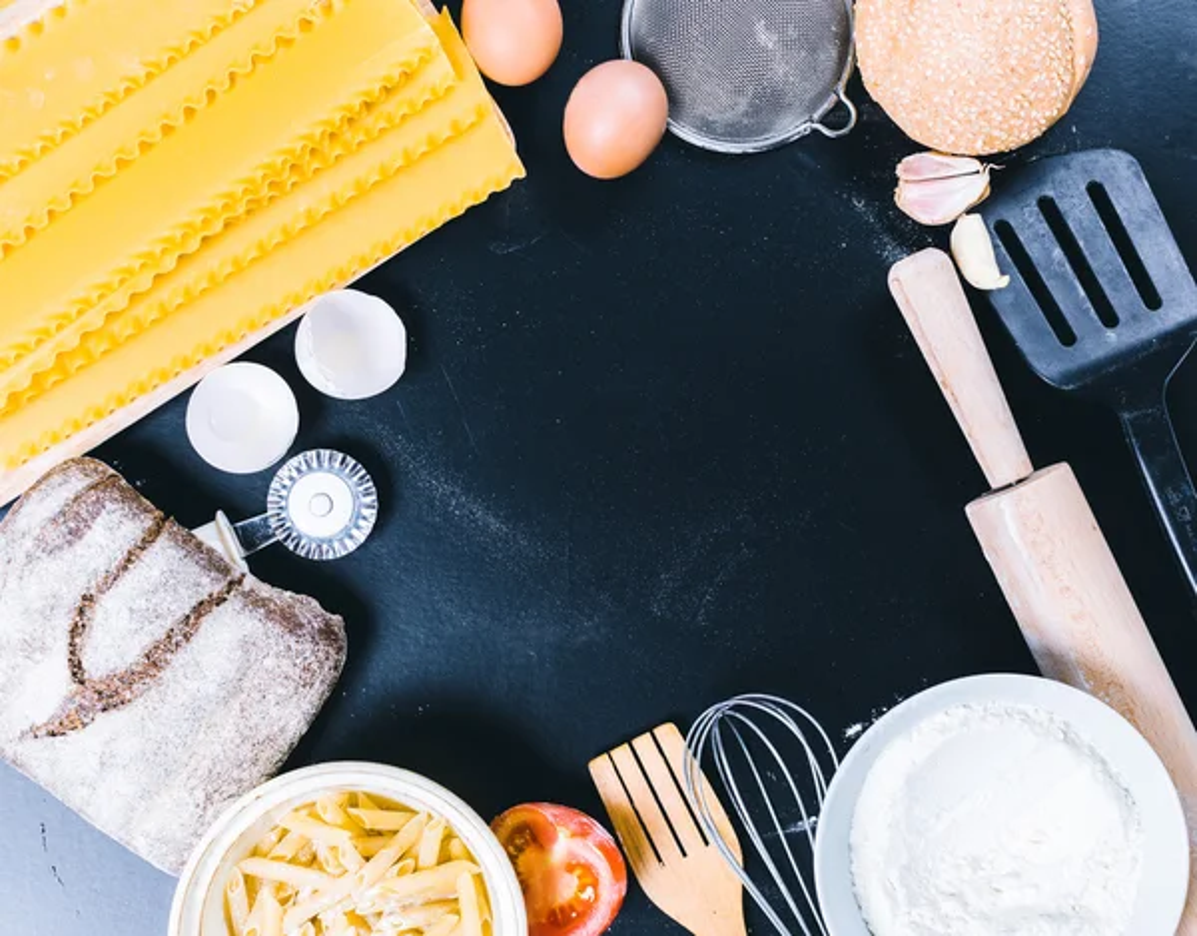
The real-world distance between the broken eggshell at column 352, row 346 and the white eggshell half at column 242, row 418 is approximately 6 cm.
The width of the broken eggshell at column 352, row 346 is 5 cm.
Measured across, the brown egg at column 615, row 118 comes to 4 cm.
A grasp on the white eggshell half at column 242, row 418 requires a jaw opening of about 5 cm.
